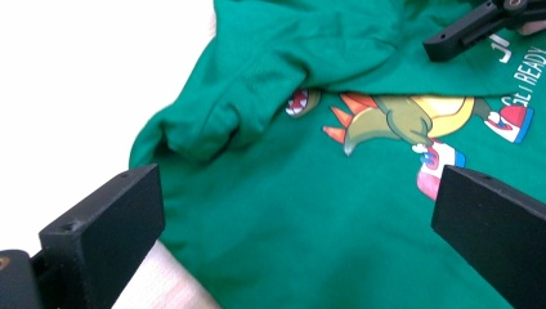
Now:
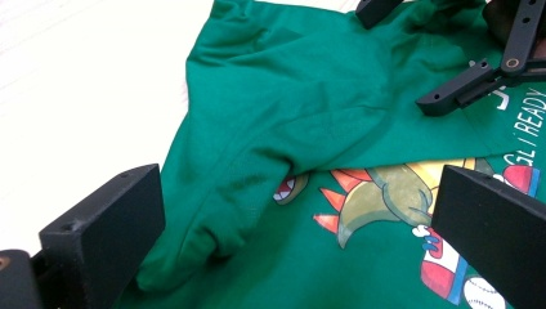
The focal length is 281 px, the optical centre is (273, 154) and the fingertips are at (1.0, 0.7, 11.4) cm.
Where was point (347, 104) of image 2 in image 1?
[360, 35]
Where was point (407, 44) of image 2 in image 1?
[420, 1]
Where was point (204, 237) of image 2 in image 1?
[228, 112]
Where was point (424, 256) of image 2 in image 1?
[421, 168]
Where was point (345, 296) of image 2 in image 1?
[348, 192]
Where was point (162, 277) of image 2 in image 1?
[191, 139]
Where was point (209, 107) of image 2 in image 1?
[236, 23]
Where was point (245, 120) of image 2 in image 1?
[268, 33]
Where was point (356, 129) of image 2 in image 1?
[366, 58]
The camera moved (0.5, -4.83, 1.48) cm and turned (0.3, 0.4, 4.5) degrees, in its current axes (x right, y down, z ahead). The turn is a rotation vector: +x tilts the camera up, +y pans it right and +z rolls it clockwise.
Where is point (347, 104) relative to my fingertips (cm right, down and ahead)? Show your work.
Same point in image 1: (360, 35)
Lens distortion: small
Corrected for the turn = (360, 35) rotated by (-0.3, -0.4, -4.5) degrees = (348, 31)
Parallax in y = 31 - 104 = -73 px
Pixels from centre = 31 - 154 = -123 px
Depth = (focal length × move down - pixels from centre × move ahead) / parallax = (281 × (-4.83) - (-123) × 1.48) / (-73) = (-1357.23 - (-182.04)) / (-73) = -1175.19 / (-73) = 16.1 cm
Right of the camera = (x - centre x) × depth / focal length = (347 - 273) × 16.1 / 281 = 4.2 cm
Down from the camera = (y - centre y) × depth / focal length = (104 - 154) × 16.1 / 281 = -2.9 cm
From the fingertips = (right, down, depth) - fingertips = (4.2, -2.9, 16.1) - (1.0, 0.7, 11.4) = (3.2, -3.6, 4.7) cm
Between the fingers? no
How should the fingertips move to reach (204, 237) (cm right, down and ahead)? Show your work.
Same point in image 1: (228, 112)
Lens distortion: small
Corrected for the turn = (228, 112) rotated by (-0.3, -0.4, -4.5) degrees = (223, 117)
Parallax in y = 117 - 237 = -120 px
Pixels from centre = 117 - 154 = -37 px
Depth = (focal length × move down - pixels from centre × move ahead) / parallax = (281 × (-4.83) - (-37) × 1.48) / (-120) = (-1357.23 - (-54.76)) / (-120) = -1302.47 / (-120) = 10.9 cm
Right of the camera = (x - centre x) × depth / focal length = (204 - 273) × 10.9 / 281 = -2.7 cm
Down from the camera = (y - centre y) × depth / focal length = (237 - 154) × 10.9 / 281 = 3.2 cm
From the fingertips = (right, down, depth) - fingertips = (-2.7, 3.2, 10.9) - (1.0, 0.7, 11.4) = (-3.7, 2.5, -0.5) cm
Between the fingers? no
